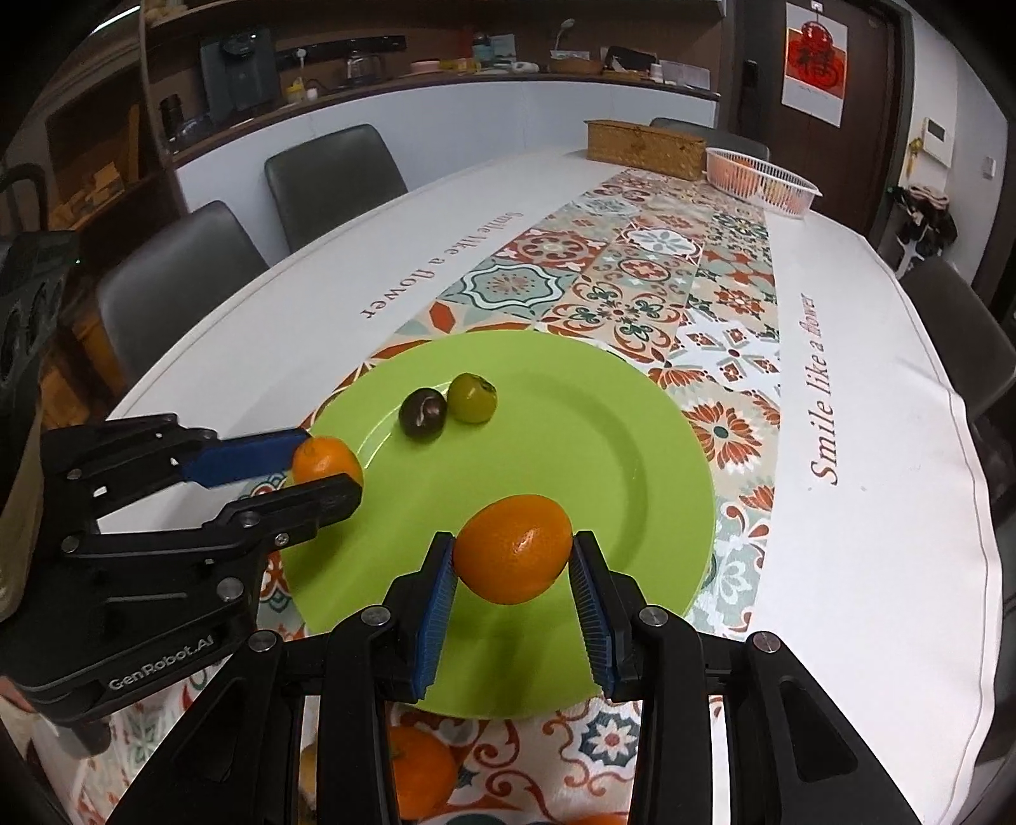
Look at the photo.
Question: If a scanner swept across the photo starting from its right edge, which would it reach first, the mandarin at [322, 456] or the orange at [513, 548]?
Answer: the orange

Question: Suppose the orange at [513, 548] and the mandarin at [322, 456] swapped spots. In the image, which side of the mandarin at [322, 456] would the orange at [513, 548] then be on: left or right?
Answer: left

